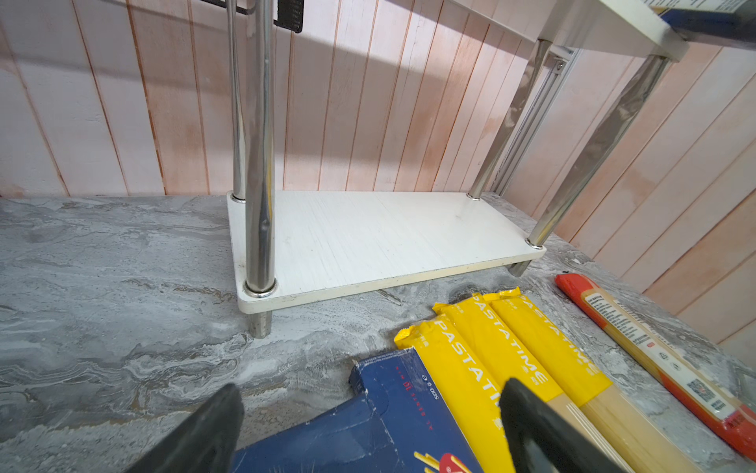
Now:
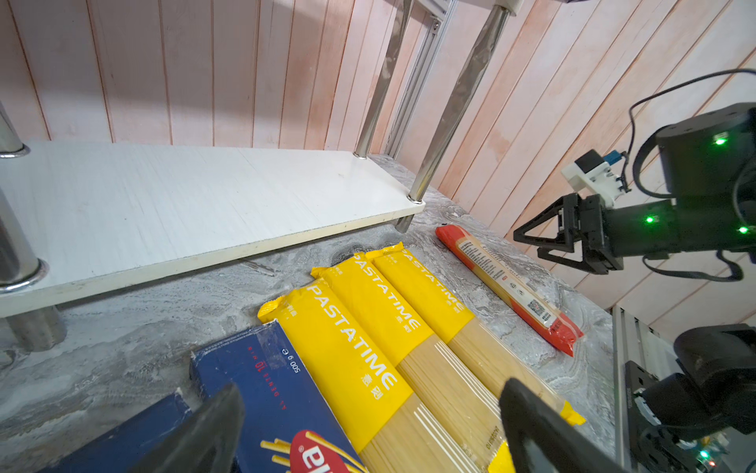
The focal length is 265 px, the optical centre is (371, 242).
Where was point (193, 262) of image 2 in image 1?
[356, 288]
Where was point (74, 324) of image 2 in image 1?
[274, 323]
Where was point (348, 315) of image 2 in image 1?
[473, 355]
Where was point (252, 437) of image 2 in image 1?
[407, 446]
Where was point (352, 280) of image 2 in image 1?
[473, 320]
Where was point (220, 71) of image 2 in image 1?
[361, 128]
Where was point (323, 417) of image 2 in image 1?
[462, 446]
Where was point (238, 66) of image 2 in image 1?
[374, 124]
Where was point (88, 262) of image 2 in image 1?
[297, 281]
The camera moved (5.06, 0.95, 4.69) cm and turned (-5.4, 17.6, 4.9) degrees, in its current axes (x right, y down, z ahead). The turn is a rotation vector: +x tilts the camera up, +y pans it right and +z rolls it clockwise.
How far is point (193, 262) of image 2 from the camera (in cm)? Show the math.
Match in image 1: (356, 288)
Lens distortion: small
Without the rotation = (356, 288) rotated by (5.4, -17.6, -4.9) degrees = (274, 269)
Shift in x = 274 - 193 = 81 px
Pixels from centre = 274 - 371 = -97 px
Depth = (focal length * move right - pixels from centre * move ahead) / shift = (265 * 5.06 - (-97) * 4.69) / 81 = (1340.9 - (-454.93)) / 81 = 1795.83 / 81 = 22.2 cm
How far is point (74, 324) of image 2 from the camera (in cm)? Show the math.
Match in image 1: (274, 323)
Lens distortion: small
Without the rotation = (274, 323) rotated by (5.4, -17.6, -4.9) degrees = (179, 321)
Shift in x = 179 - 74 = 105 px
Pixels from centre = 179 - 371 = -192 px
Depth = (focal length * move right - pixels from centre * move ahead) / shift = (265 * 5.06 - (-192) * 4.69) / 105 = (1340.9 - (-900.48)) / 105 = 2241.38 / 105 = 21.3 cm
